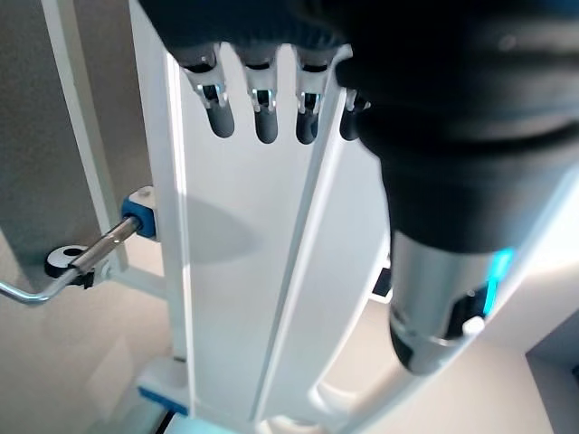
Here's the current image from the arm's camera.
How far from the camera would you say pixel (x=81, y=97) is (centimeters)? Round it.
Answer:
About 40 centimeters from the camera.
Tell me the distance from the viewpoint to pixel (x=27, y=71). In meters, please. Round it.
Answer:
Depth: 0.46 meters.
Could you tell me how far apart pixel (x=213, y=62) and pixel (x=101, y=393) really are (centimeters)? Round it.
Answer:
Roughly 113 centimeters in a straight line.
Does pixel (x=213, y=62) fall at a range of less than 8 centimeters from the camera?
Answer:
no
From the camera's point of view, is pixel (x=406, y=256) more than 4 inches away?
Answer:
no
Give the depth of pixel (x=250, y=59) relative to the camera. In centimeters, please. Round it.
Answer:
Approximately 12 centimeters.
